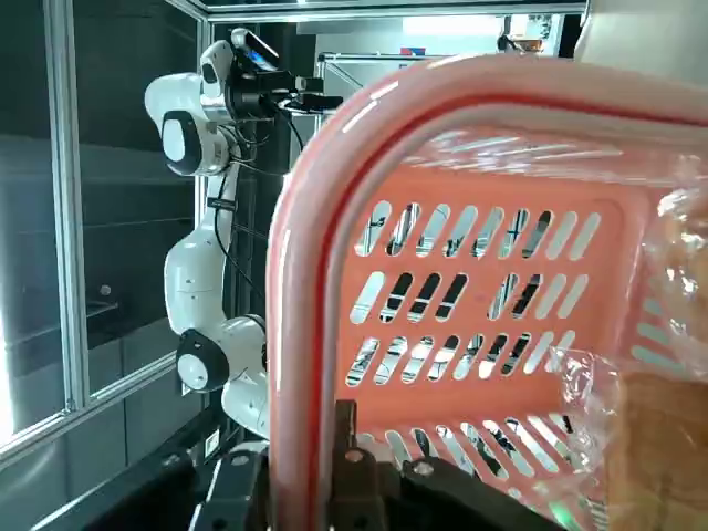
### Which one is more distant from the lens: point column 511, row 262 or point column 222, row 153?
Point column 222, row 153.

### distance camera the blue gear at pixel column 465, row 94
Can't see any blue gear.

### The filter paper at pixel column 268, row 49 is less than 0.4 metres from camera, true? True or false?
No filter paper visible.

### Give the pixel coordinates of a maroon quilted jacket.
No maroon quilted jacket in this image.

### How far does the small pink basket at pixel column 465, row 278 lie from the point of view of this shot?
0.240 metres.

